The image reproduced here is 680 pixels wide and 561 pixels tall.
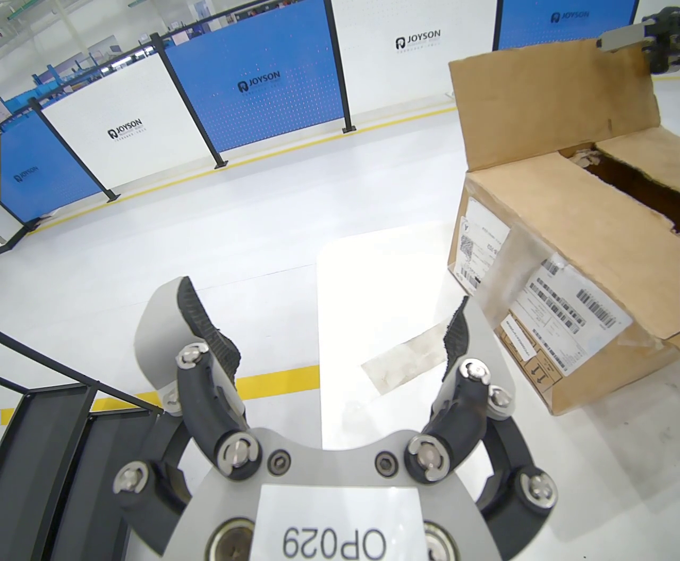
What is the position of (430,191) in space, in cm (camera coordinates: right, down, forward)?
(64.4, -61.6, 162.6)

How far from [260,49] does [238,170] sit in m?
1.013

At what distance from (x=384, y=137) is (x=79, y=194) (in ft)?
11.054

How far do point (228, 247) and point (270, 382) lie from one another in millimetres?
998

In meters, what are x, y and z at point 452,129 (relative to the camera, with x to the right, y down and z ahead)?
(1.059, -1.364, 2.146)

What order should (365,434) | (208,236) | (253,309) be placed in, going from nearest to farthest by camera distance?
1. (365,434)
2. (253,309)
3. (208,236)

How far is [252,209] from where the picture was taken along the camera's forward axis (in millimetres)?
1911

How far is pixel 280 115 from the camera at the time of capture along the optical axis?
240.4 cm

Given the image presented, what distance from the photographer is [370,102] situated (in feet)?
7.728

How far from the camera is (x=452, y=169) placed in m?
1.749

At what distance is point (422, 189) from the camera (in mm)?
1658

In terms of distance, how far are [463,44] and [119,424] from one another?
11.471ft

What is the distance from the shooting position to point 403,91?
7.543 feet

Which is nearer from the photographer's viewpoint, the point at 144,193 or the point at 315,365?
the point at 315,365

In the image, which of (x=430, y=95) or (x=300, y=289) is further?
(x=430, y=95)

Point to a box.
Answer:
(558,254)

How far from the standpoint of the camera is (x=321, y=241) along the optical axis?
150.7 centimetres

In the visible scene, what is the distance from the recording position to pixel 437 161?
6.080ft
